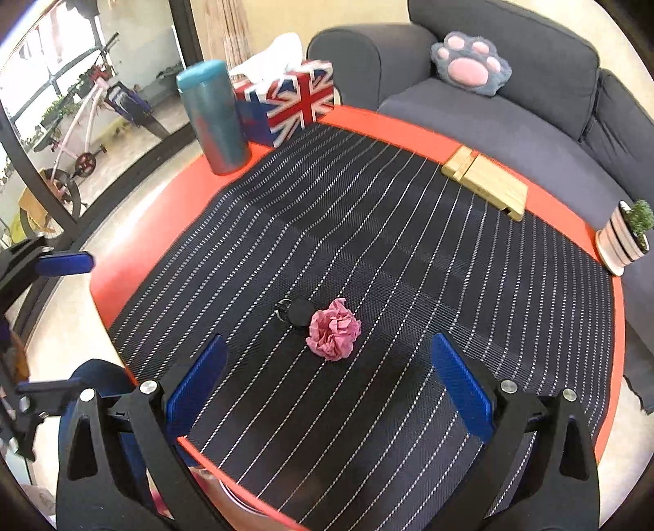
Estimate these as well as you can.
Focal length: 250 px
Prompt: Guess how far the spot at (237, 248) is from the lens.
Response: around 25.0 cm

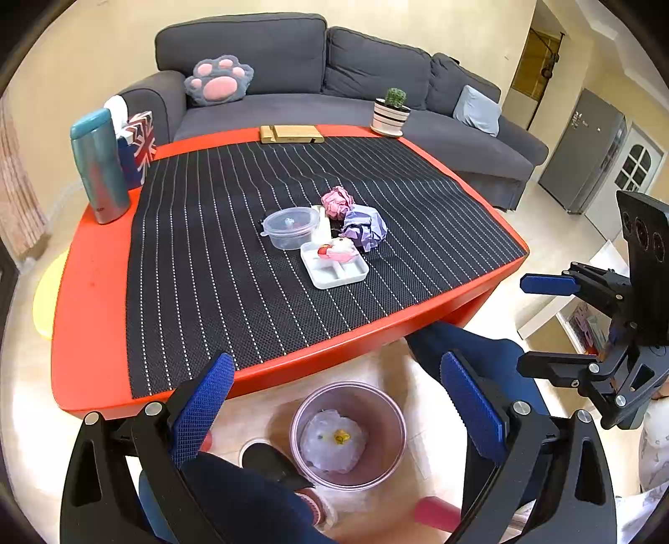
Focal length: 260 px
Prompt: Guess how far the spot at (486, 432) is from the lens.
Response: around 6.4 cm

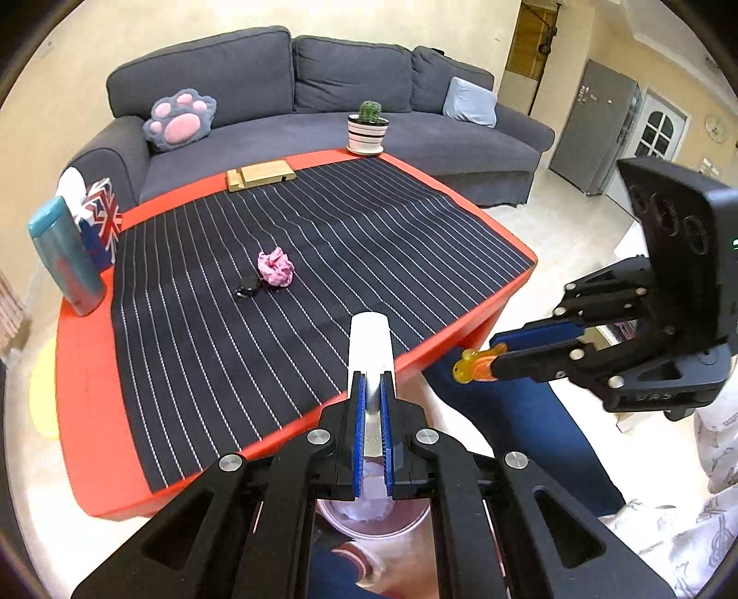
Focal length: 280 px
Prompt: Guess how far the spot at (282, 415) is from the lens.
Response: around 21.8 cm

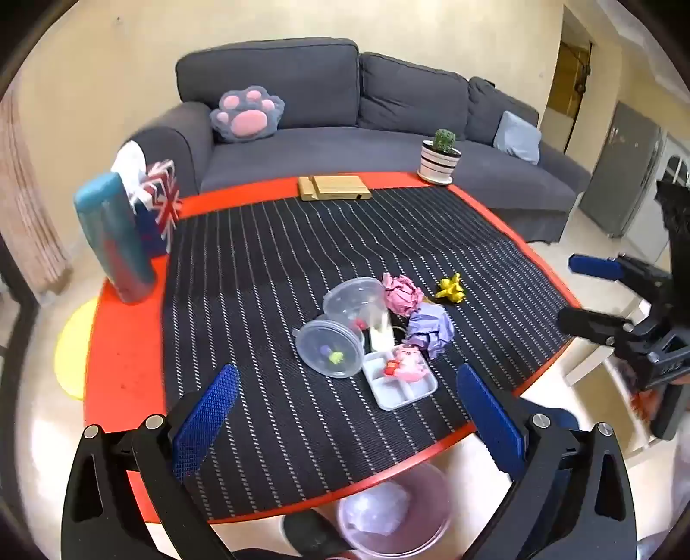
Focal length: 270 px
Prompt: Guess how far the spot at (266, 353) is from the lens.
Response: around 24.2 cm

